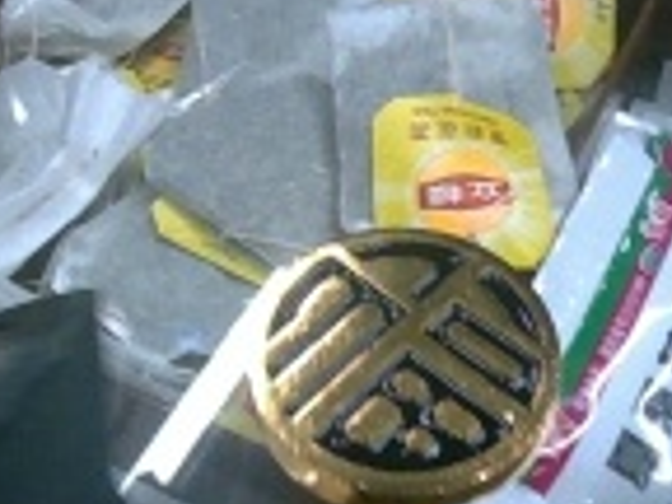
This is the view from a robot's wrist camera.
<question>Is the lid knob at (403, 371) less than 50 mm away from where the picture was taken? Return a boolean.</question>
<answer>false</answer>
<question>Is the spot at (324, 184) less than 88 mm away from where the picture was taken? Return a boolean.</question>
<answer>false</answer>
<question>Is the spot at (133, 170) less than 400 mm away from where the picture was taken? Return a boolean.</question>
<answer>true</answer>
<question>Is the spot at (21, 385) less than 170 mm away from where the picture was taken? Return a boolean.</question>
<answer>true</answer>
